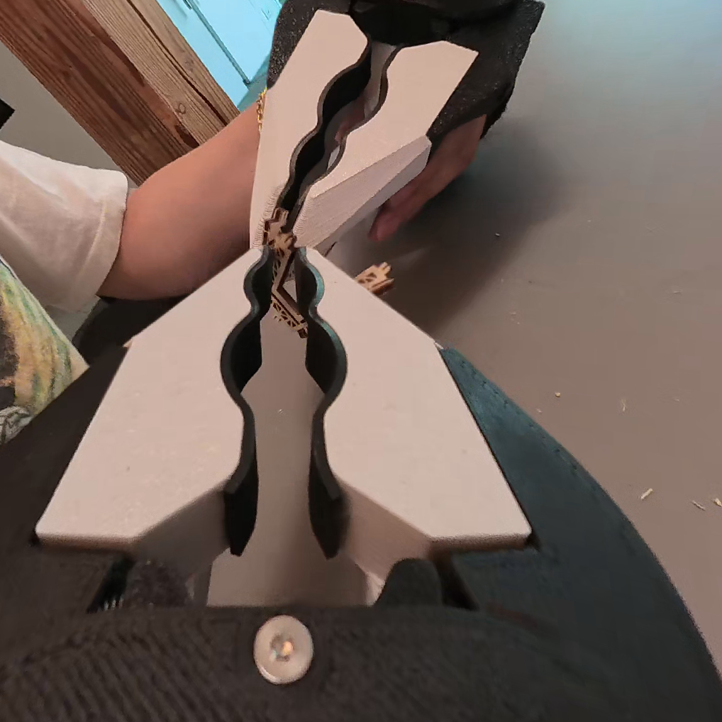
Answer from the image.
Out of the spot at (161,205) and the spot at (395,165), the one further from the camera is the spot at (161,205).
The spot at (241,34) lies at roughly 160 in from the camera.
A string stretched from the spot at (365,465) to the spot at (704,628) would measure 4 in.
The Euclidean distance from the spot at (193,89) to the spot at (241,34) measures 164 in.
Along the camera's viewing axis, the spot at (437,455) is 3 in out.
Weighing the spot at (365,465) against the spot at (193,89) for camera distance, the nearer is the spot at (365,465).
